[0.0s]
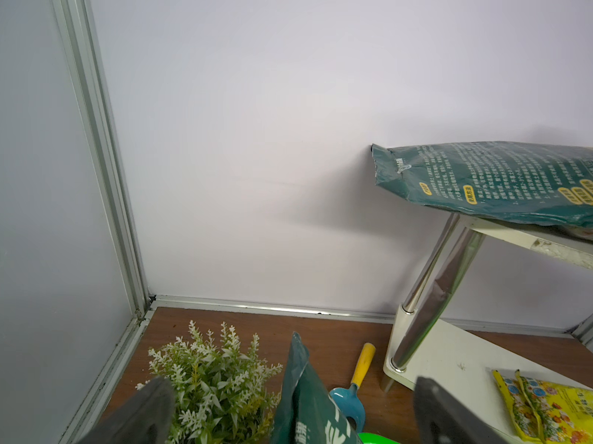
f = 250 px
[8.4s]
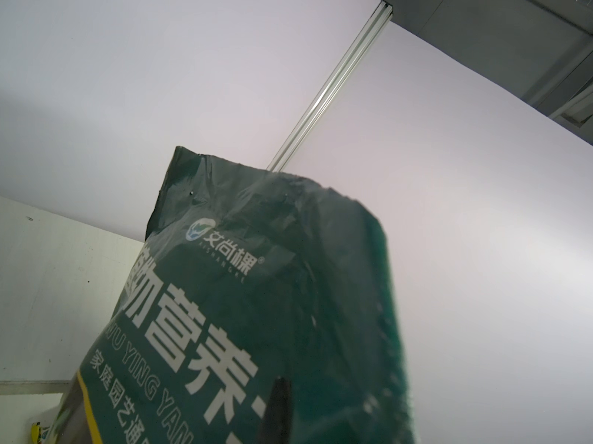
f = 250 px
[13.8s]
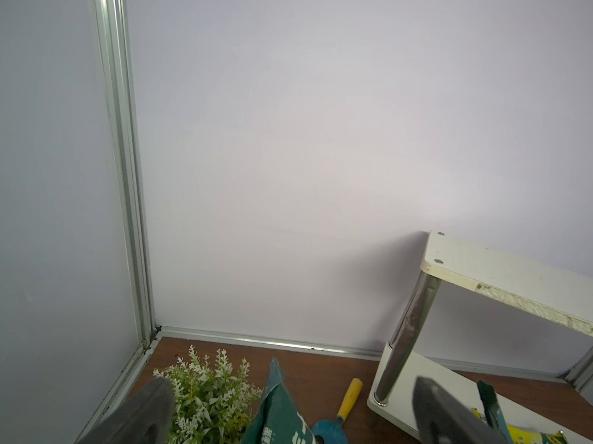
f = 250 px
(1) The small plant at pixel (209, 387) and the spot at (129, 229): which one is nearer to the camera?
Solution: the small plant at pixel (209, 387)
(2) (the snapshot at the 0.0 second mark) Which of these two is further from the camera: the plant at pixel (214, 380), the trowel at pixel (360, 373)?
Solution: the trowel
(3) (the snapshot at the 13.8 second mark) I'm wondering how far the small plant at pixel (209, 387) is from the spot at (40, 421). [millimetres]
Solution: 270 mm
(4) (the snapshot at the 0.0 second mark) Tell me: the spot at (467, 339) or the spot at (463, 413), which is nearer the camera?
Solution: the spot at (463, 413)
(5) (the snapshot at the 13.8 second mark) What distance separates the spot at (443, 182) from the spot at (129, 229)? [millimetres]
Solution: 626 mm
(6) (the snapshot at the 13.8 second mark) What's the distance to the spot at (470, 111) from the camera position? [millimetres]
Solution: 450 mm
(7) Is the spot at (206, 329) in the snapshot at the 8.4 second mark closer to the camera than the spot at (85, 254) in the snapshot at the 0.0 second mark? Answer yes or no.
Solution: yes
